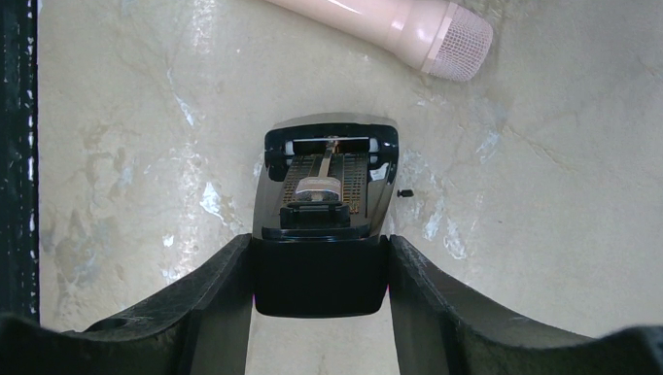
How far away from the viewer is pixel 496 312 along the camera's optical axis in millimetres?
83

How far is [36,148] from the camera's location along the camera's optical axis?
32.5 centimetres

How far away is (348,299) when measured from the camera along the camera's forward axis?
0.126 meters

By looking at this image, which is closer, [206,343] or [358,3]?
[206,343]

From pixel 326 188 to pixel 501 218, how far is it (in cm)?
21.7

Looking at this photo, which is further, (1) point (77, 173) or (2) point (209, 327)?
(1) point (77, 173)

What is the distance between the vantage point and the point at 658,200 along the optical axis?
31.0 cm

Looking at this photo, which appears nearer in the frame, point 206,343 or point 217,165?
point 206,343

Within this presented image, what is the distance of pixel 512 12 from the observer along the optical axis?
30.1 centimetres

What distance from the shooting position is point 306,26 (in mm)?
308

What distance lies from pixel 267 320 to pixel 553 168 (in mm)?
245

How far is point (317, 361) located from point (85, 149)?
247 millimetres

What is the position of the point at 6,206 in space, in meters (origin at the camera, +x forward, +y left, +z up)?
(0.327, 0.258, -0.015)

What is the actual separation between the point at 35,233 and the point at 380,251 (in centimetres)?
32.4

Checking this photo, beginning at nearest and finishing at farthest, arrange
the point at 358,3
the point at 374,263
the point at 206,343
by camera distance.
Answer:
the point at 206,343, the point at 374,263, the point at 358,3

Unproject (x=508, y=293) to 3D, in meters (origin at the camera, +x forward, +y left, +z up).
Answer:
(0.322, -0.135, -0.081)

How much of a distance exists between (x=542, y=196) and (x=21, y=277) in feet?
1.356

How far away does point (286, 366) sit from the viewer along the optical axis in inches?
13.20

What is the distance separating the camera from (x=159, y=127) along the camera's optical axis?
0.320 m

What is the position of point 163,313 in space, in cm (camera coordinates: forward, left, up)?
(7.9, 3.2, -2.4)

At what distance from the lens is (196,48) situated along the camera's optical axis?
312 mm

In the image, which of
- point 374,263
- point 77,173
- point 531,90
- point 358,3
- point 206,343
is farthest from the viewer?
point 77,173

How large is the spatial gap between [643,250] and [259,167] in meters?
0.294
